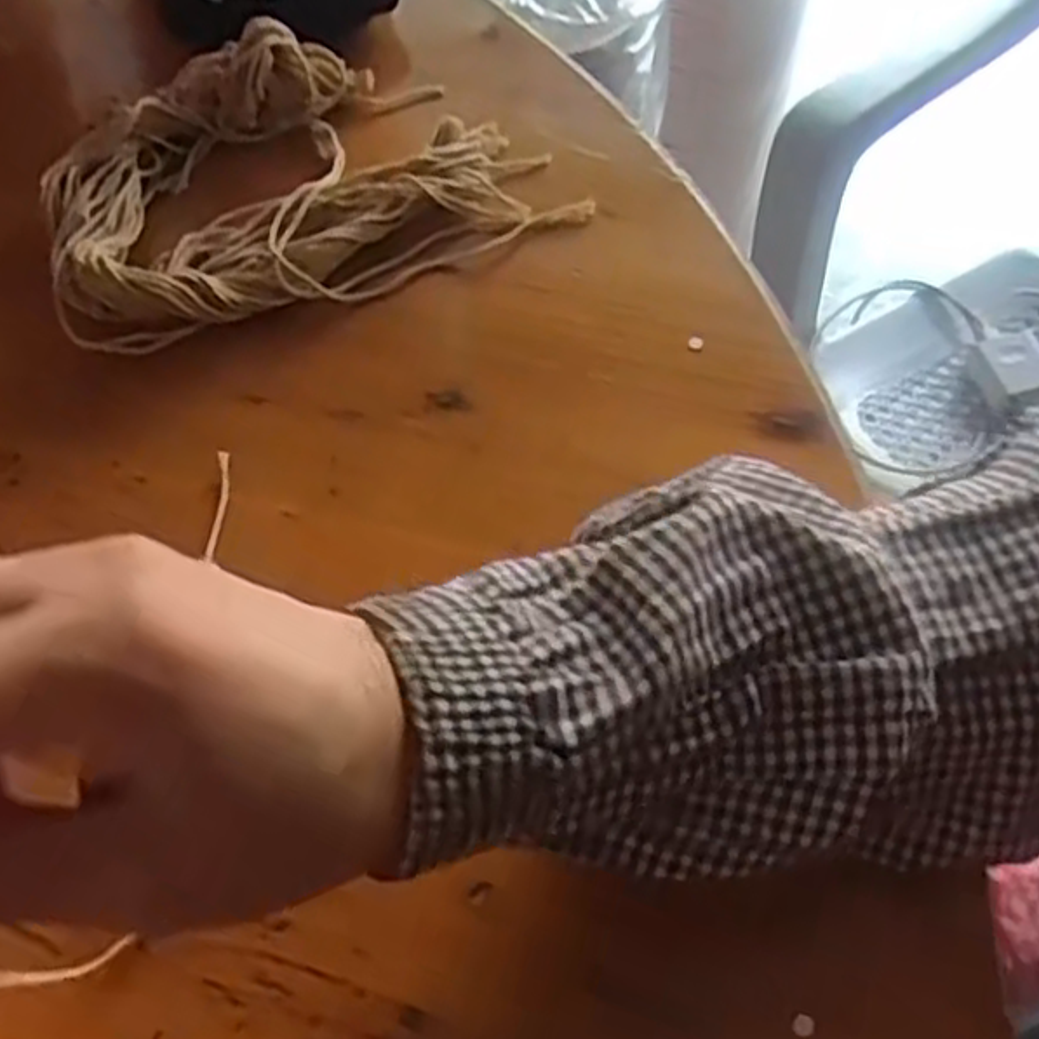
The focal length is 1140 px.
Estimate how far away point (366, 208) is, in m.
0.439
